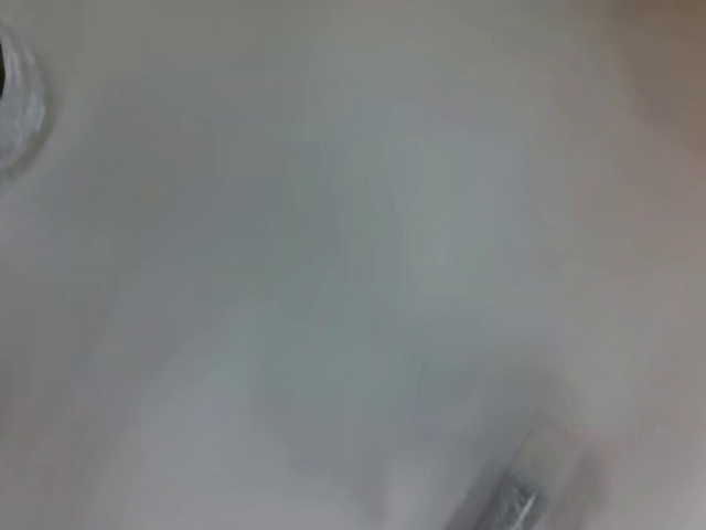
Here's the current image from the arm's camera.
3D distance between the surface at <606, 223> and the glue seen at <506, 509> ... 93 mm.
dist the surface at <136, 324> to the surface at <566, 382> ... 144 mm.
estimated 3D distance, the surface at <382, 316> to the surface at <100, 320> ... 99 mm.
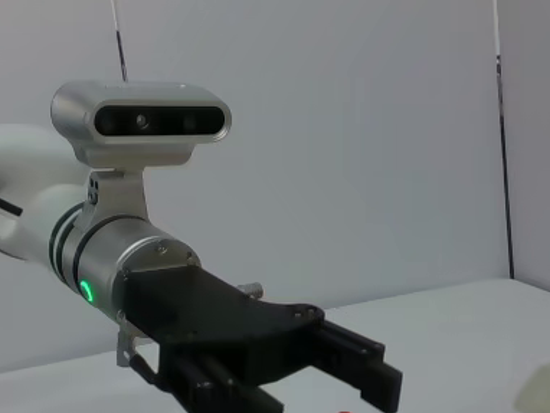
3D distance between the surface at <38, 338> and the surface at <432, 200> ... 444 mm.
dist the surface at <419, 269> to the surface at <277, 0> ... 333 mm.
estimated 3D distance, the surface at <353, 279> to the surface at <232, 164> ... 189 mm.
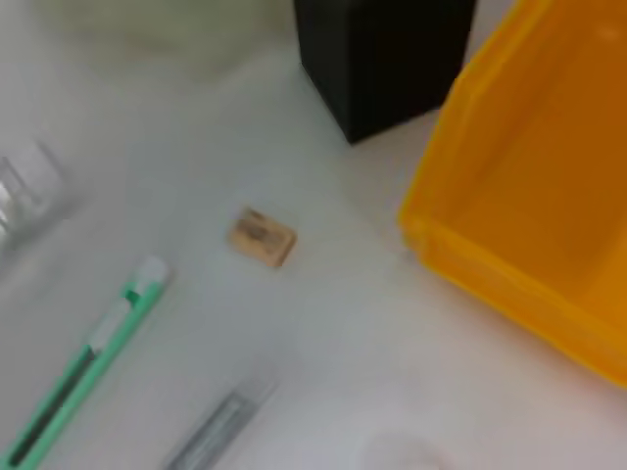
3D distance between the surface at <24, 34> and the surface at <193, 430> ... 300 mm.
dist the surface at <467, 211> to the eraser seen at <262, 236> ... 115 mm.
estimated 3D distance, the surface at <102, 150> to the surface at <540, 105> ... 265 mm.
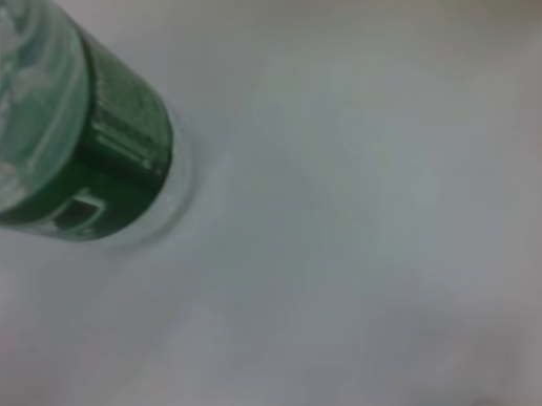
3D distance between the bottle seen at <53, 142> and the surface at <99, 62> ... 27 mm.
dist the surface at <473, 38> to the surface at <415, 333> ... 101 mm.
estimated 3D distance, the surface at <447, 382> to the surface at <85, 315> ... 124 mm.
